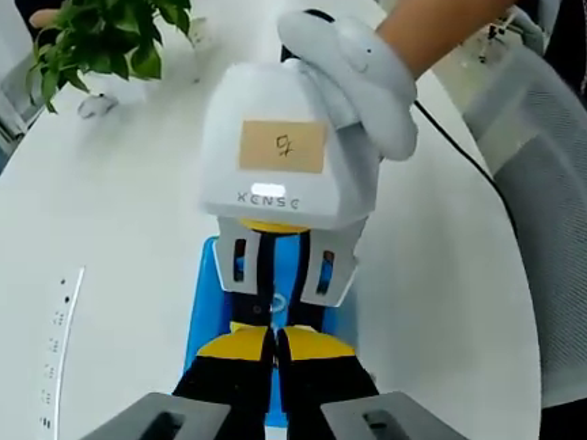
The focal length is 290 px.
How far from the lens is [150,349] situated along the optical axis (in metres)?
0.266

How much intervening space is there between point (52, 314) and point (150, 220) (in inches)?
8.61

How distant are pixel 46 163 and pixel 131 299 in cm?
48.7

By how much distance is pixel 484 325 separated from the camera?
0.237 m

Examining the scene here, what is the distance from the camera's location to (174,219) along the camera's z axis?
0.353 m

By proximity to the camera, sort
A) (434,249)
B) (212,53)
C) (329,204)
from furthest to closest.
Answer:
(212,53) > (434,249) > (329,204)

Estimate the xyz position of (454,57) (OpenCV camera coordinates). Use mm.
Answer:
(1304, -1239, 1739)

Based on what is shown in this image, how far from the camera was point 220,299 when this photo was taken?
27.7 cm

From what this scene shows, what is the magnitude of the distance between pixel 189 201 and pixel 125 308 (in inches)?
6.50

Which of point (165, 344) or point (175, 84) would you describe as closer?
point (165, 344)

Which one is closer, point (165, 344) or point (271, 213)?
point (271, 213)

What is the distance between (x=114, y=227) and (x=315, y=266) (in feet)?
1.105

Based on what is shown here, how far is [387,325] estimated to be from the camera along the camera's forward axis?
0.257m

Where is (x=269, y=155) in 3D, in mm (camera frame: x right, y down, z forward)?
(-7, -19, 83)

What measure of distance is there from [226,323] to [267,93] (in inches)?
9.61

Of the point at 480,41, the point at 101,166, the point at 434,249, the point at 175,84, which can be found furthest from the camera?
the point at 480,41

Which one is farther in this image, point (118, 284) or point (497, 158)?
point (497, 158)

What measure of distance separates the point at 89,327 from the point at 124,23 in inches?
17.56

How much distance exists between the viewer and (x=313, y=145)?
81mm

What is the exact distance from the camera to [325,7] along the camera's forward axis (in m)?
0.694

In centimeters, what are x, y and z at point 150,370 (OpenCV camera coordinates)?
(-15.1, 16.7, 25.3)

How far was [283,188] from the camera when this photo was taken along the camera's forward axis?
0.083 metres

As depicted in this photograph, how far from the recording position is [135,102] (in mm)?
537
